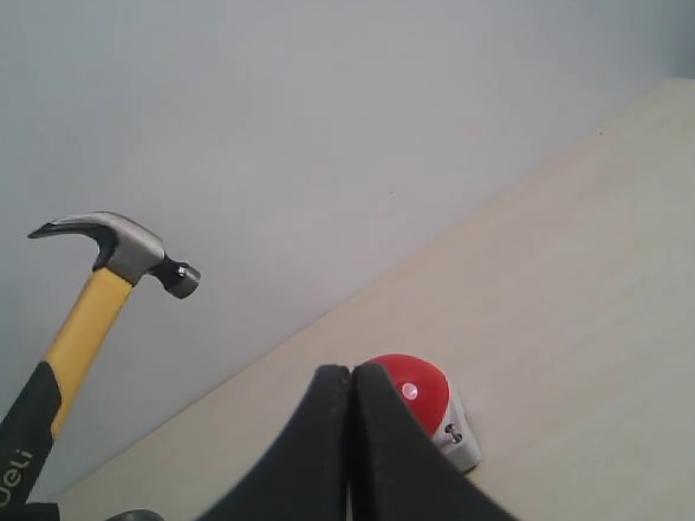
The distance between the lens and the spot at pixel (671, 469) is 303 mm.
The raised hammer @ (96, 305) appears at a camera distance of 378 mm.
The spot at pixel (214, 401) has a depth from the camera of 661 mm.
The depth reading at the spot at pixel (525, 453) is 364 mm.
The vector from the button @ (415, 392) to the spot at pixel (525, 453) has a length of 75 mm.
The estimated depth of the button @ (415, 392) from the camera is 378 mm.
